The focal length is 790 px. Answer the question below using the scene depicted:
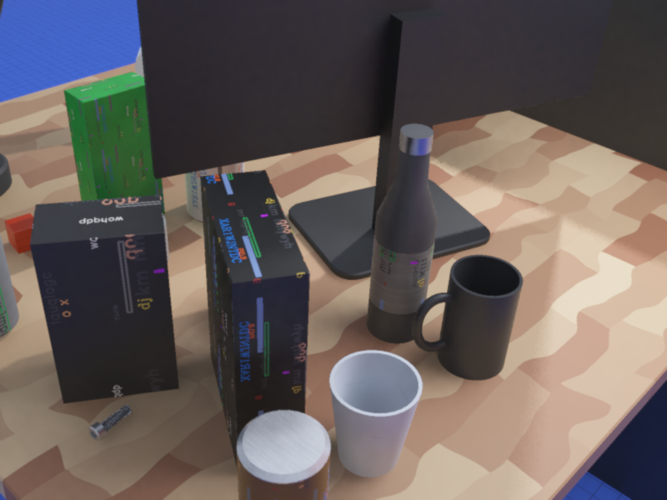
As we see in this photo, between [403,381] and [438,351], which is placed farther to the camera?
[438,351]

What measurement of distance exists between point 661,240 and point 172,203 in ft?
2.08

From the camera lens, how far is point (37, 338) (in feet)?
2.66

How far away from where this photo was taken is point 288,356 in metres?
0.62

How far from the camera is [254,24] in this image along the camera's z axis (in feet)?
2.54

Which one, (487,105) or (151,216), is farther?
(487,105)

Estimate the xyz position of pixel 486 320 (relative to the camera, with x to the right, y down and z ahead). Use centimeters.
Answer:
(14.4, 6.6, 74.5)

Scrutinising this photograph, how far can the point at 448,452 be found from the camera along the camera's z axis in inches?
28.04

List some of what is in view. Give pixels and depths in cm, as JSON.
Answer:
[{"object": "bottle", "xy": [403, 242], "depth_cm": 75.6}, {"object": "box", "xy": [106, 296], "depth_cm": 68.0}, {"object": "cup", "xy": [373, 392], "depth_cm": 70.6}]

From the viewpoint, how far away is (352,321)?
85.6 cm

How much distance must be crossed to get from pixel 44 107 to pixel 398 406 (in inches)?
32.91

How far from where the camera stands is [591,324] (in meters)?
0.87

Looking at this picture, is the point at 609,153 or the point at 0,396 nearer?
the point at 0,396

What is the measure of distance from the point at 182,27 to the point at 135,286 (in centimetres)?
24.9

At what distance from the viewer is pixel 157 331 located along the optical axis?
28.14 inches

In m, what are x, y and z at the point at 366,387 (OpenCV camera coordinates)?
(0.029, 0.122, 0.703)

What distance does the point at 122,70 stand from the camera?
1.38 metres

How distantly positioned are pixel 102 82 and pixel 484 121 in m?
0.63
